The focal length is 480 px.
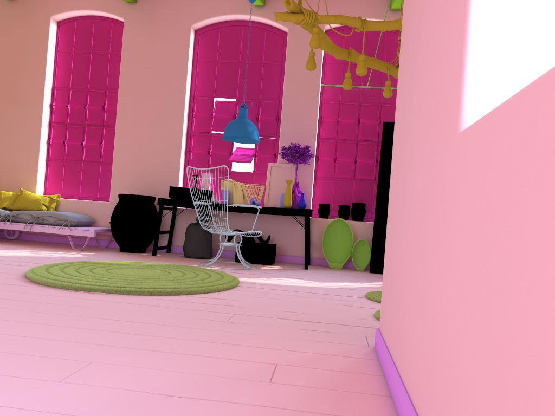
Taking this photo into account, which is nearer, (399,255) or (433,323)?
(433,323)

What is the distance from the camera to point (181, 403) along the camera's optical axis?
1668 mm

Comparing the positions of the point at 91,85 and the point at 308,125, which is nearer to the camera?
the point at 308,125

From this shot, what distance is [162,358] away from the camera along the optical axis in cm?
216

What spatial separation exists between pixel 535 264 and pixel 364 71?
11.9 ft

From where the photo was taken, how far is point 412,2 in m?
2.26

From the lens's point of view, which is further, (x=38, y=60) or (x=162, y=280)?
(x=38, y=60)

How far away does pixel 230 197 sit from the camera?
6.88m

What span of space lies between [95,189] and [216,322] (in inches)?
218

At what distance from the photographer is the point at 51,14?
767 centimetres

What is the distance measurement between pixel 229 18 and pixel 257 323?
5841 millimetres

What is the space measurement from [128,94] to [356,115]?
11.7 feet

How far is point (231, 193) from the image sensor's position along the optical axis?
6.88 meters

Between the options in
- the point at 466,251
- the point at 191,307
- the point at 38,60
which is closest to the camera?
the point at 466,251

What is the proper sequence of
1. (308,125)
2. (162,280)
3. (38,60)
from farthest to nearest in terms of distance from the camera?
(38,60), (308,125), (162,280)

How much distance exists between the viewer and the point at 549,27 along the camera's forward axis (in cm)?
120

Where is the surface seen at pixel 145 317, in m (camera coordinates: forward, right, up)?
(2.93, -0.80, -0.63)

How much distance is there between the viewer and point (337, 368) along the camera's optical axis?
7.24 ft

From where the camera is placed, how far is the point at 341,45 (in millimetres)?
7372

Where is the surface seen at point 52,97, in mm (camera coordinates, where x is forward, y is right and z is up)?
(7862, -3675, 1895)

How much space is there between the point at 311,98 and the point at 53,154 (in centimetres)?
429

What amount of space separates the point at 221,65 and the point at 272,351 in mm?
6046

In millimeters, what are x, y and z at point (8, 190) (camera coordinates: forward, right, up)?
(7696, -4309, 362)
